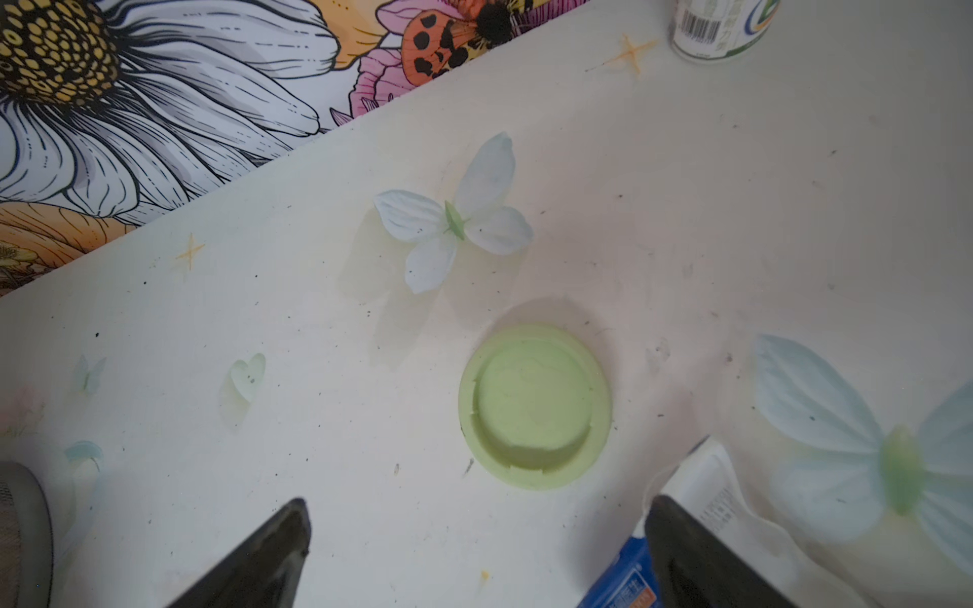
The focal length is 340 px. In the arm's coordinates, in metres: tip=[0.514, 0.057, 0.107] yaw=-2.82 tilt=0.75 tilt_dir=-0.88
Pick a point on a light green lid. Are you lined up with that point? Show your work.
Light green lid: at (535, 406)
Going straight down, the gripper lands at: (534, 460)
Error right in the image ≈ 0.001 m
Error up in the image ≈ 0.026 m
Image right, in the arm's axes = (cos(yaw), sin(yaw)) = (cos(-2.82), sin(-2.82)) = (-0.949, -0.316)
Image up, in the arm's axes = (-sin(yaw), cos(yaw)) = (0.316, -0.949)
Move = error right · image right + error up · image up = 0.001 · (-0.949, -0.316) + 0.026 · (0.316, -0.949) = (0.007, -0.025) m
Target = tip + move = (0.514, 0.057) + (0.007, -0.025) = (0.521, 0.032) m
Distance to move = √(0.007² + (-0.025)²) = 0.026 m
Lined up (within 0.02 m)? 0.026 ≥ 0.02, so no
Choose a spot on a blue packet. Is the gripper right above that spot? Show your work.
Blue packet: at (621, 578)
Going straight down, the gripper lands at: (534, 460)
Error right in the image ≈ 0.038 m
Error up in the image ≈ -0.038 m
Image right, in the arm's axes = (cos(yaw), sin(yaw)) = (cos(-2.82), sin(-2.82)) = (-0.949, -0.316)
Image up, in the arm's axes = (-sin(yaw), cos(yaw)) = (0.316, -0.949)
Move = error right · image right + error up · image up = 0.038 · (-0.949, -0.316) + (-0.038) · (0.316, -0.949) = (-0.048, 0.024) m
Target = tip + move = (0.514, 0.057) + (-0.048, 0.024) = (0.466, 0.081) m
Distance to move = √((-0.048)² + 0.024²) = 0.054 m
Lined up (within 0.02 m)? 0.054 ≥ 0.02, so no
